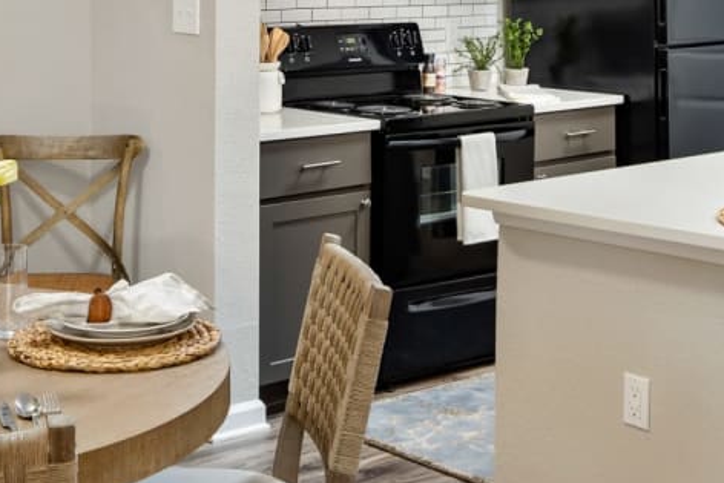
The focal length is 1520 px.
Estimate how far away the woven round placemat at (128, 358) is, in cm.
255.7
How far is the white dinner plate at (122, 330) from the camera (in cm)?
259.6
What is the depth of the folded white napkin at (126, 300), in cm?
273.4
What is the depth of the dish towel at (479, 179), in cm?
527.0
